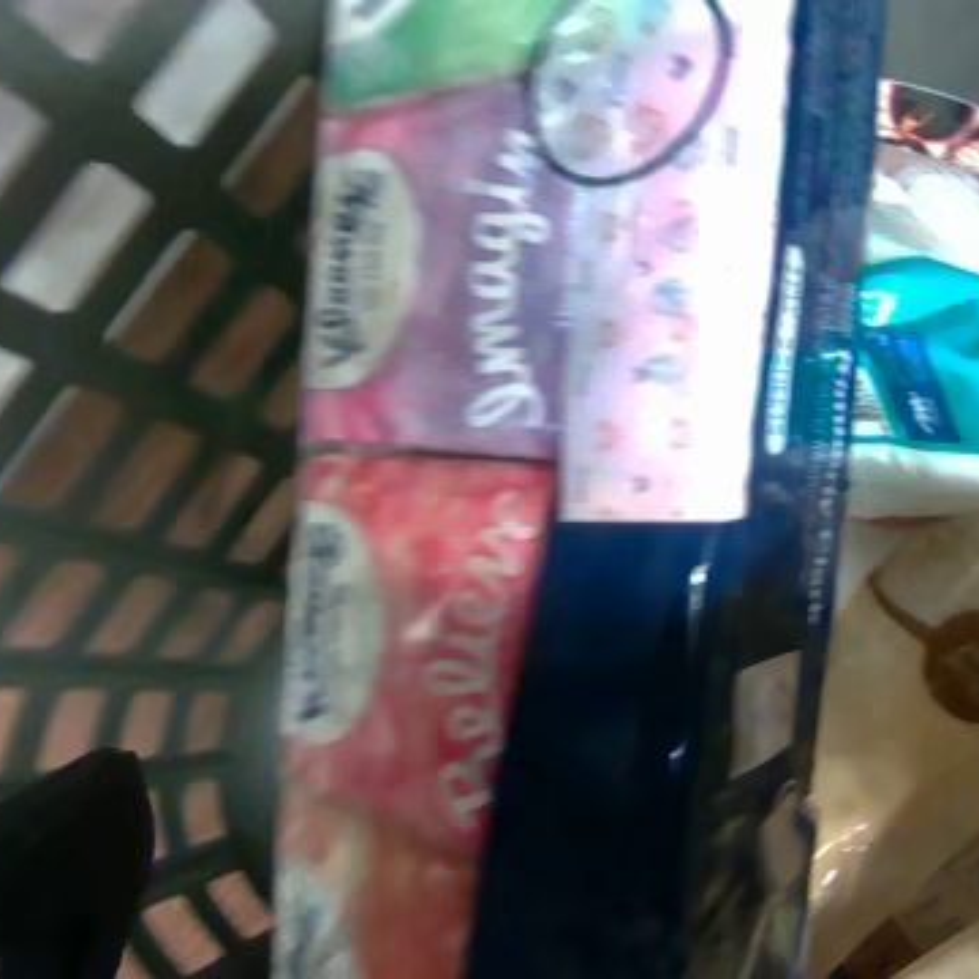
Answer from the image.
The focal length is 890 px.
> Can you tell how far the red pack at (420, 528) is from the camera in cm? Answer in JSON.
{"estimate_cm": 11.9}
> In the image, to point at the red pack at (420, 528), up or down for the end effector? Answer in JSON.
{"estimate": "up"}
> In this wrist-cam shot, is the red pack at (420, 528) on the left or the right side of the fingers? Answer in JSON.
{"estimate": "left"}
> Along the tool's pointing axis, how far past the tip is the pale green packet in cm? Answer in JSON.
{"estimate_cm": 6.7}
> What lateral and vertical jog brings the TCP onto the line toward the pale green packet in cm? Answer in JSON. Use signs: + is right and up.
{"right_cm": -1.6, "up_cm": 7.4}
